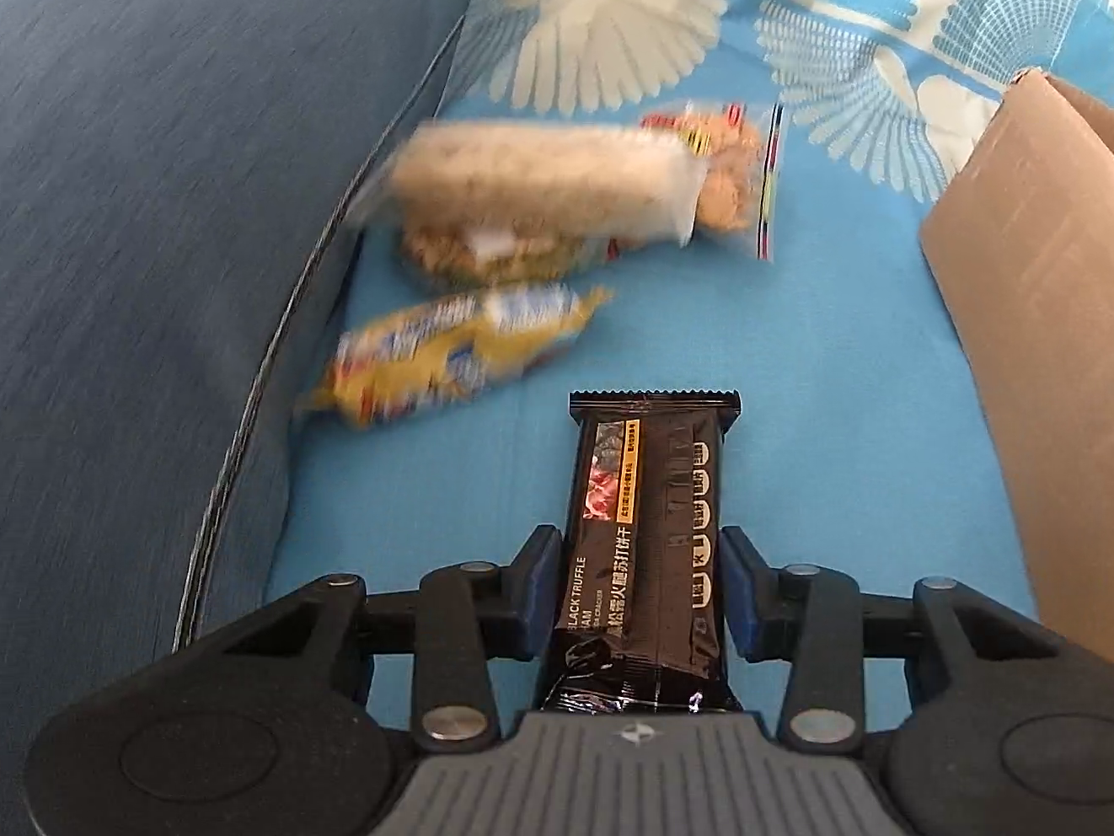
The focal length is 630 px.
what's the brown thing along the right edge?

a cardboard box

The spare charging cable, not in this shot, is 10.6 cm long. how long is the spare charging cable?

The spare charging cable is 10.6 cm long.

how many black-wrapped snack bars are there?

just one

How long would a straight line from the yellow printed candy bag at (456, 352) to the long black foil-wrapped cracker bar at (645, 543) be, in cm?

10.0 cm

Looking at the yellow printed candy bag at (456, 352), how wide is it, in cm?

3.5 cm

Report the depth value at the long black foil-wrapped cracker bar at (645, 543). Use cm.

14.4 cm

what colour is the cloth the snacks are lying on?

blue, with a pale pattern

